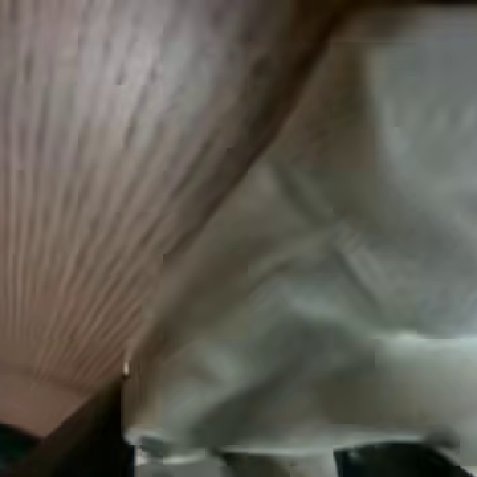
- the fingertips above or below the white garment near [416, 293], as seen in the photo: Below
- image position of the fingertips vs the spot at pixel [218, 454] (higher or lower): Higher
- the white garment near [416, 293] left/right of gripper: Right
